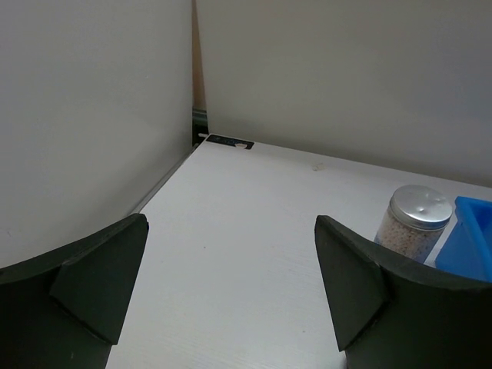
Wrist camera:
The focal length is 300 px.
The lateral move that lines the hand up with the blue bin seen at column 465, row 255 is 10.6 inches right.
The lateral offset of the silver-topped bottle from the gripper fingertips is 7.2 inches right.
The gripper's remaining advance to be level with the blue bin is 3.2 inches.
